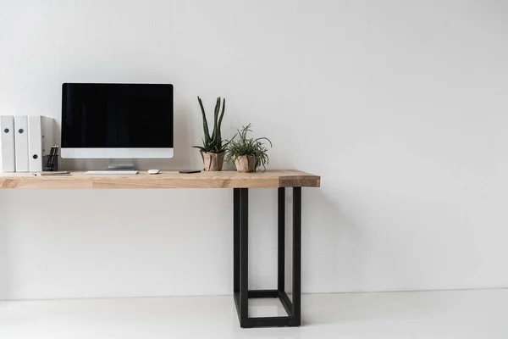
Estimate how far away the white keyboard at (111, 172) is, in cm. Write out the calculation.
Edges: (85, 172), (138, 172)
Actual size: about 27.2 cm
Size in the image = 138 - 85 = 53 px
Focal length: about 470 px
Depth = focal length * actual size / size in the image = 470 * 27.2 / 53 = 241.2 cm
